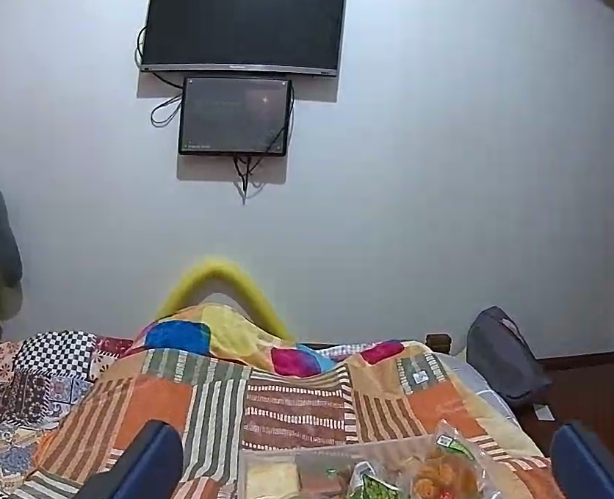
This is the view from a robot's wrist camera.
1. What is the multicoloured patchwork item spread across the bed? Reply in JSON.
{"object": "blanket"}
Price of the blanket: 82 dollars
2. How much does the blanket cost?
The blanket costs 82 dollars.
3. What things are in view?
There are two wall-mounted screens, cables, a bed with patchwork covers, a yellow curved object, a grey bag-like item and a clear container of packaged items.
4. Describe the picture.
A bed with colourful patchwork covers and a clear container of packaged items stands in front of a pale wall with two dark screens mounted one above the other.
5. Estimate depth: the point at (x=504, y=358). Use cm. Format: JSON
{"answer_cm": 168}
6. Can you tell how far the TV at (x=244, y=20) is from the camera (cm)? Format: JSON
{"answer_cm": 150}
